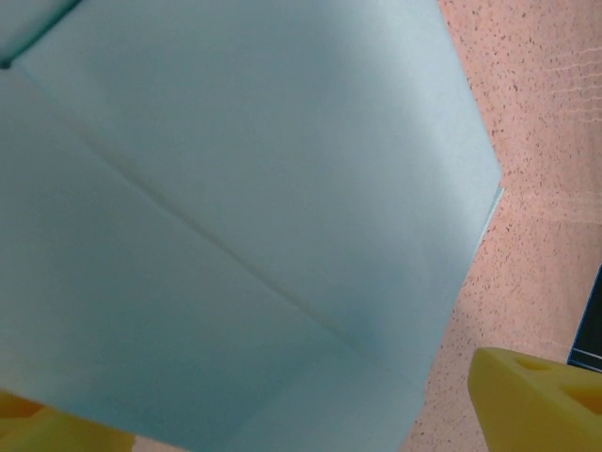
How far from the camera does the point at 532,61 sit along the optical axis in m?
0.27

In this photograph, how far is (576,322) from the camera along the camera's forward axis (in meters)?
0.47

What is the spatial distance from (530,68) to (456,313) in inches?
7.36

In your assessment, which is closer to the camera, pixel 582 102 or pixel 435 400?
pixel 435 400

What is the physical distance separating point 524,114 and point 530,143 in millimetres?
29

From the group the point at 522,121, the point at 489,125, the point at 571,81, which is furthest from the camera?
the point at 571,81

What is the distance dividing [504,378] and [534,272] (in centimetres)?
31.1

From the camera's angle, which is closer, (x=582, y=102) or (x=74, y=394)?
(x=74, y=394)

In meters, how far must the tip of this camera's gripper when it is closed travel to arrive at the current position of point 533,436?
0.05

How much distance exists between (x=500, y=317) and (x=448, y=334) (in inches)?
3.46

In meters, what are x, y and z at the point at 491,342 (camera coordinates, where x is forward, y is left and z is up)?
(0.291, -0.151, -0.090)

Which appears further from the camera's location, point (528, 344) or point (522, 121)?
point (528, 344)

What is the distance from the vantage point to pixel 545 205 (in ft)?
1.08

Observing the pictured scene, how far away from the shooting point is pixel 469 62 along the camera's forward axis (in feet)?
0.69

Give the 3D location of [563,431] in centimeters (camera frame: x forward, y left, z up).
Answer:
(6.1, -4.4, -3.4)

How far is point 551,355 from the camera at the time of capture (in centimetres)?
41.9

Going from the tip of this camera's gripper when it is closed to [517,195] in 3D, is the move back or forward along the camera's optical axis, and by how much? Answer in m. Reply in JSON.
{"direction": "forward", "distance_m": 0.193}

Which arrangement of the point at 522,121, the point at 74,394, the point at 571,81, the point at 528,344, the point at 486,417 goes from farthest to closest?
1. the point at 528,344
2. the point at 571,81
3. the point at 522,121
4. the point at 486,417
5. the point at 74,394

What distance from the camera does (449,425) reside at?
261mm

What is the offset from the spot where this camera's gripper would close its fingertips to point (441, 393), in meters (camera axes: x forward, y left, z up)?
(0.153, -0.092, -0.075)

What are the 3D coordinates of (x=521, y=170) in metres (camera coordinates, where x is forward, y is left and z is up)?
(0.283, -0.170, 0.046)

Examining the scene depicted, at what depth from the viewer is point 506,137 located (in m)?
0.26

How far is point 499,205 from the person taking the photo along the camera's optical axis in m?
0.27

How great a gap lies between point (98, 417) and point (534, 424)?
0.257 ft

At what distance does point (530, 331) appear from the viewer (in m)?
0.35

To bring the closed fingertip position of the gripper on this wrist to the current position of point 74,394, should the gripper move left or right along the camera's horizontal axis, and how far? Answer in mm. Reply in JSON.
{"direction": "left", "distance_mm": 38}

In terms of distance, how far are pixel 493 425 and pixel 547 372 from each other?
1.9cm
